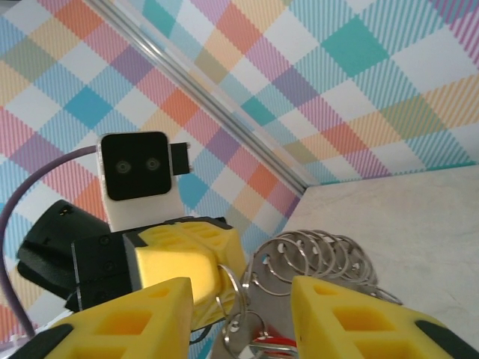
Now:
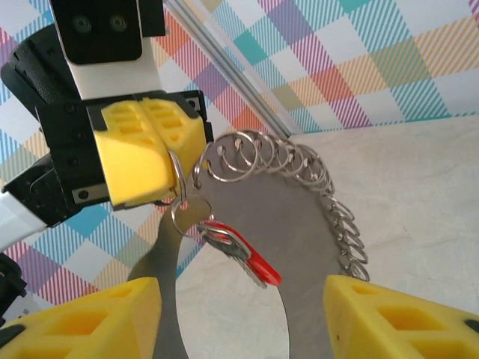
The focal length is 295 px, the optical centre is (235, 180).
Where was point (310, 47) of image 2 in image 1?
[318, 108]
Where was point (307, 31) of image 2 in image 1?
[313, 95]
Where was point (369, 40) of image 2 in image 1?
[376, 99]
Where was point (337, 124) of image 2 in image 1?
[355, 174]
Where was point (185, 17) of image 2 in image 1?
[192, 90]
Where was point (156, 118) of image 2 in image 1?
moved
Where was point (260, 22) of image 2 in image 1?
[266, 89]
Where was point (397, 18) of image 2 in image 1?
[402, 79]
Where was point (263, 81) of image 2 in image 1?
[273, 139]
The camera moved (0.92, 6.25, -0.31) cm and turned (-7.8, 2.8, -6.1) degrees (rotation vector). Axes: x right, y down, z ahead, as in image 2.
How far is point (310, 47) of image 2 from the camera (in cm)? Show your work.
Same point in image 1: (318, 108)
Lens distortion: small
Corrected for the turn = (318, 108) rotated by (7.8, -2.8, 6.1) degrees = (315, 74)
Disparity in y = 74 - 47 = 27 px
Pixels from centre = 74 - 180 = -106 px
Depth = (focal length × move down - pixels from centre × move ahead) / disparity = (295 × 6.25 - (-106) × (-0.31)) / 27 = (1843.75 - 32.86) / 27 = 1810.89 / 27 = 67.1 cm
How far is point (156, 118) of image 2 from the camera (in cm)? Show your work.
Same point in image 1: it moved, so can't triangulate
Depth by eye ≈ 14.2 cm
